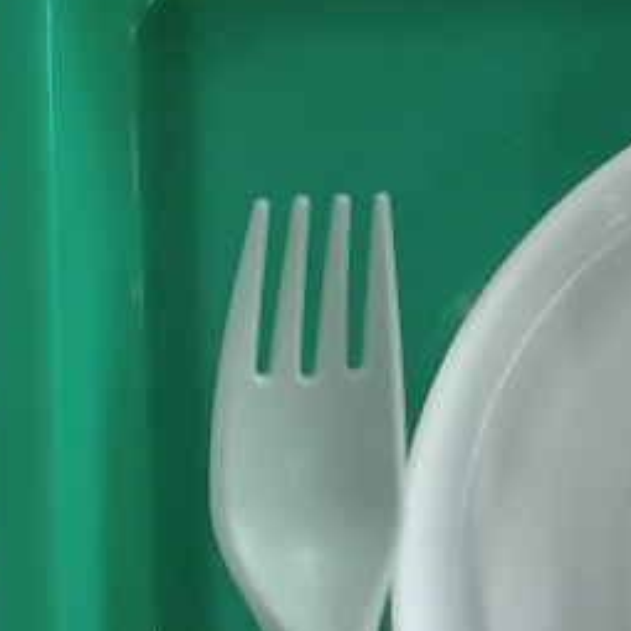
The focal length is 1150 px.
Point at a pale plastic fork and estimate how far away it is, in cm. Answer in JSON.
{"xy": [305, 459], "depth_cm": 14.9}
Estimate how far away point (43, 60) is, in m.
0.173
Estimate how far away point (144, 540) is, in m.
0.186
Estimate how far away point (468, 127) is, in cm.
19.8
